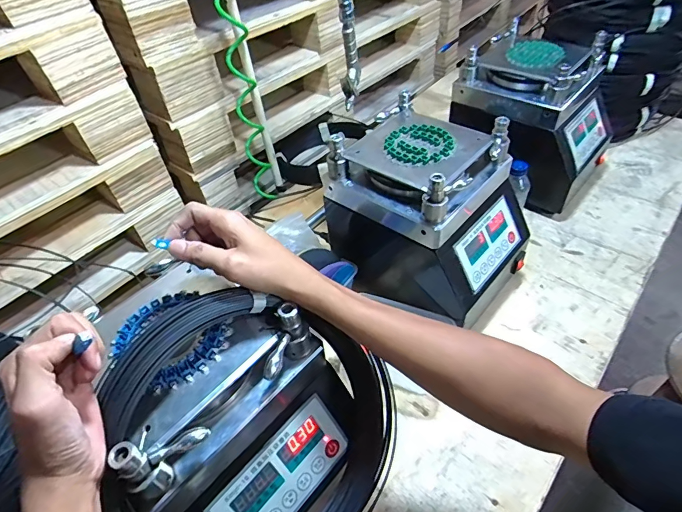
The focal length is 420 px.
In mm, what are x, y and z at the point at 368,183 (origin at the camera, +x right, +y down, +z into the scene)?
(43, -112, 639)

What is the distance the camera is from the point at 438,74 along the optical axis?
158.0 cm

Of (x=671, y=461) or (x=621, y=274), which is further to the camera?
(x=621, y=274)

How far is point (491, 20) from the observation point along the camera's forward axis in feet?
5.801

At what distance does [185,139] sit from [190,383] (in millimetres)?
647

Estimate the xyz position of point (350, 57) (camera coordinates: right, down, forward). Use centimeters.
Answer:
(1.5, -33.4, 70.0)

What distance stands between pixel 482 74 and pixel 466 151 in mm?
344

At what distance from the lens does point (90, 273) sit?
0.902 m

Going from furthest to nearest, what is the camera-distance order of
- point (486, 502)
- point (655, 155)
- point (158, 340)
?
1. point (655, 155)
2. point (486, 502)
3. point (158, 340)

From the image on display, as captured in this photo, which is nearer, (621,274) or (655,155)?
(621,274)

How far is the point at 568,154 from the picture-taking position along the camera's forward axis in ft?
2.662

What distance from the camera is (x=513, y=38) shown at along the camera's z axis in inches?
35.45

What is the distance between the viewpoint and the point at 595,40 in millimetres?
825

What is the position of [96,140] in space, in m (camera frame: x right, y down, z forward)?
(-0.449, -0.212, 0.763)

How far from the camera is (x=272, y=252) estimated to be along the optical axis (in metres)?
0.396

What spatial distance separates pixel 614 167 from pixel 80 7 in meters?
1.148

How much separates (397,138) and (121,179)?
562 millimetres

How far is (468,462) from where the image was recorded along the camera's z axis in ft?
1.881

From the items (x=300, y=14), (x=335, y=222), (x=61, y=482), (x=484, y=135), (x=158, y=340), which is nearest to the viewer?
(x=61, y=482)

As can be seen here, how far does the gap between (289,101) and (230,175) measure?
1.324ft

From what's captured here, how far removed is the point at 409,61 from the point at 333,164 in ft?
3.265

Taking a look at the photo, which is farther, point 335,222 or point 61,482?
point 335,222

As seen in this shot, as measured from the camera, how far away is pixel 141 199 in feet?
2.879
